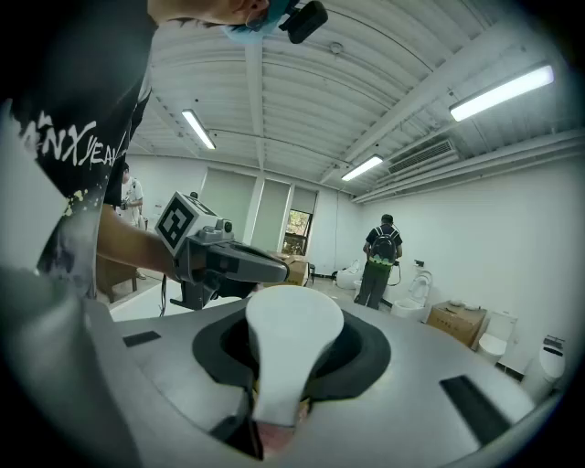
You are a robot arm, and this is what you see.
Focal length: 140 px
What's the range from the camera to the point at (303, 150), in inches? 109.7 in
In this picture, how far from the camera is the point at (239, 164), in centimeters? 355.0 cm
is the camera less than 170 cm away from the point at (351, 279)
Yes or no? No
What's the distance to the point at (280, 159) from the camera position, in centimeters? 339.4 cm
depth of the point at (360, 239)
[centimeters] 420.6 cm
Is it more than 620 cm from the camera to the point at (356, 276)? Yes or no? No
